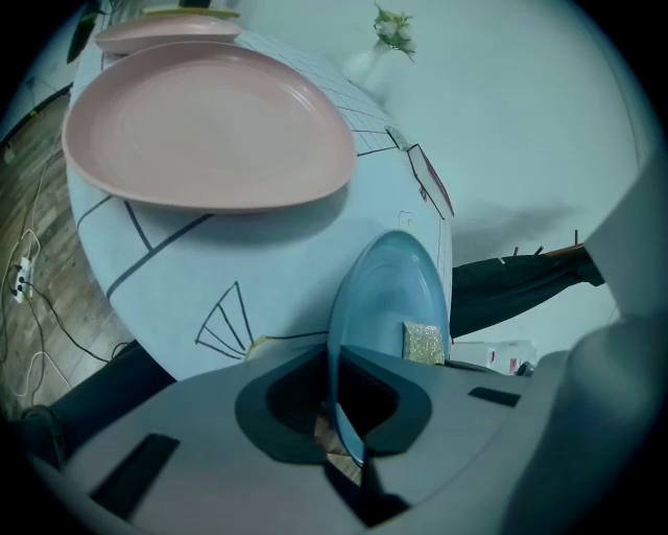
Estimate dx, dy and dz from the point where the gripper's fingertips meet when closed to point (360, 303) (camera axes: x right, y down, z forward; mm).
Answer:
(20, -21, 33)

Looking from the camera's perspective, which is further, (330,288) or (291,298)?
(330,288)

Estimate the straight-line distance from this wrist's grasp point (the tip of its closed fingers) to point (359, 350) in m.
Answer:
0.021

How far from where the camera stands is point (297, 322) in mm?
102

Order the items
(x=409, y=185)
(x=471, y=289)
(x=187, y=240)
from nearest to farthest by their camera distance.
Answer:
(x=187, y=240) < (x=409, y=185) < (x=471, y=289)

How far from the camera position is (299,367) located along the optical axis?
0.073 m

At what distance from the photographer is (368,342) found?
142mm

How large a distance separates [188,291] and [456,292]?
86.6 cm

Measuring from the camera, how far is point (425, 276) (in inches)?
8.24

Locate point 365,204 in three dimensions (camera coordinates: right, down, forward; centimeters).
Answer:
(4.4, -8.0, 18.7)

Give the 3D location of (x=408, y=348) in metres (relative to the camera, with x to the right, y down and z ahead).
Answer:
(0.089, 0.092, 0.159)

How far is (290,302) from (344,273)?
0.059 meters

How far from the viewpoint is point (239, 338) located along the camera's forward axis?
0.255ft

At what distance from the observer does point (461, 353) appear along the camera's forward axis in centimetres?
118.6

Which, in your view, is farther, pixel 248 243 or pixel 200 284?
pixel 248 243

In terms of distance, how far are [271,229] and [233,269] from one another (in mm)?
38

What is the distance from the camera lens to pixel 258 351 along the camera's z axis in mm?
82

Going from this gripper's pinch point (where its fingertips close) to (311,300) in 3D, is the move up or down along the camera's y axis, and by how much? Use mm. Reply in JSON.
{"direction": "up", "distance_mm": 30}

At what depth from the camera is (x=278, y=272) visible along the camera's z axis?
10.1 cm

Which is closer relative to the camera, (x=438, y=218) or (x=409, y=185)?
(x=409, y=185)

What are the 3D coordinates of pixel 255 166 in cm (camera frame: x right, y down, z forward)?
(-5.5, -7.5, 9.8)

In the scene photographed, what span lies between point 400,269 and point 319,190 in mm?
134

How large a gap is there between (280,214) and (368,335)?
132 mm

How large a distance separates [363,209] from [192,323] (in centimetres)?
18.9

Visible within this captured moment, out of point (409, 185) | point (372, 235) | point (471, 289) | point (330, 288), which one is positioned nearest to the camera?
point (330, 288)

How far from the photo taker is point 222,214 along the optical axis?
0.274 feet

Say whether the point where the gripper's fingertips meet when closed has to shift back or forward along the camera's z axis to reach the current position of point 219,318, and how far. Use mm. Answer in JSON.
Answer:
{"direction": "back", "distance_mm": 36}
